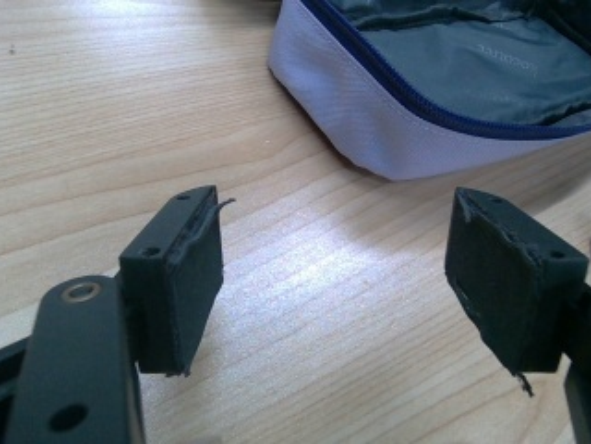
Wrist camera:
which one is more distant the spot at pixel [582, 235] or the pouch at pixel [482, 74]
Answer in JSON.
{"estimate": "pouch at pixel [482, 74]"}

